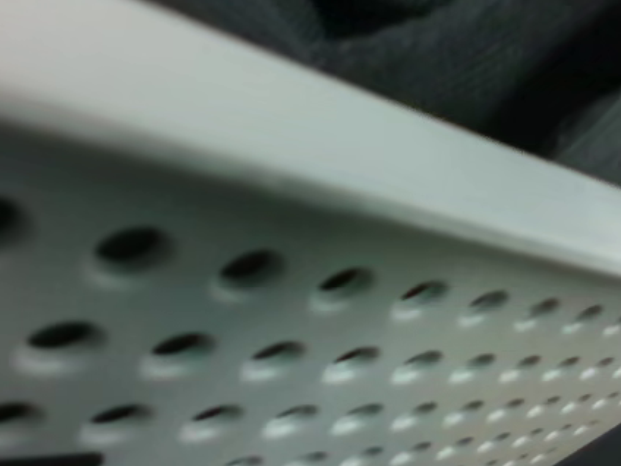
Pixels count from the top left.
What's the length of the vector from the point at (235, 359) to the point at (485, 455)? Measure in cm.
7.4 cm
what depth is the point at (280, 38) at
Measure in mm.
62 mm
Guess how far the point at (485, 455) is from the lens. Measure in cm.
13.8 cm
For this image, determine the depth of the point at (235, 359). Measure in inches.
3.0 in
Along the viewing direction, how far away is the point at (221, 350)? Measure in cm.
7.5 cm
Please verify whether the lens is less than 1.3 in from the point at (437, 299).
no
